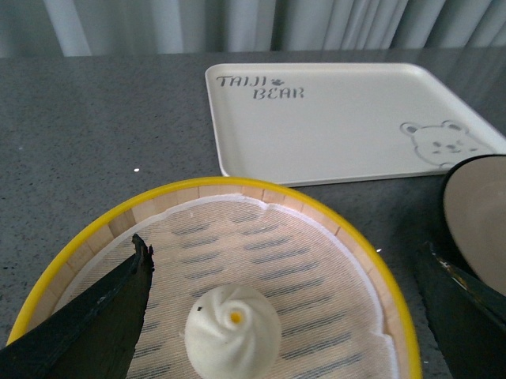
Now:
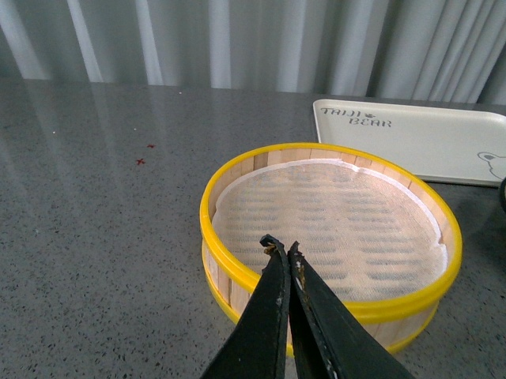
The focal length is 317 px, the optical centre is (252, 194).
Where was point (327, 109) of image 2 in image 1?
[225, 78]
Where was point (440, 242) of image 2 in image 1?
[385, 332]
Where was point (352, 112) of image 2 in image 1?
[256, 79]
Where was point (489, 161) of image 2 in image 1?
[413, 135]
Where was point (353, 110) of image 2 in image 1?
[257, 77]
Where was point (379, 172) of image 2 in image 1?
[296, 210]
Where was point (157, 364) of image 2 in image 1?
out of view
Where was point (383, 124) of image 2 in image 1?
[294, 94]
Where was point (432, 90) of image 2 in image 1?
[344, 37]
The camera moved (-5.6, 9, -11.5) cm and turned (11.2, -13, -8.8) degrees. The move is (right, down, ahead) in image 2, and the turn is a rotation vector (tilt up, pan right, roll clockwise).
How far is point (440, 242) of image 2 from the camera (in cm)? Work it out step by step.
Match in image 1: (385, 332)
Lens distortion: small
Without the rotation = (385, 332) rotated by (-11.2, 13, 8.8) degrees = (470, 472)
Disparity in y = 472 − 242 = 230 px
Pixels from centre = 472 − 194 = 278 px
Depth = (focal length × move down − pixels from centre × move ahead) / disparity = (317 × 9 − 278 × (-11.5)) / 230 = (2853 − (-3197)) / 230 = 6050 / 230 = 26.3 cm
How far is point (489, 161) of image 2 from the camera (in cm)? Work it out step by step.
Match in image 1: (413, 135)
Lens distortion: small
Without the rotation = (413, 135) rotated by (-11.2, 13, 8.8) degrees = (518, 228)
Disparity in y = 228 − 161 = 67 px
Pixels from centre = 228 − 194 = 34 px
Depth = (focal length × move down − pixels from centre × move ahead) / disparity = (317 × 9 − 34 × (-11.5)) / 67 = (2853 − (-391)) / 67 = 3244 / 67 = 48.4 cm
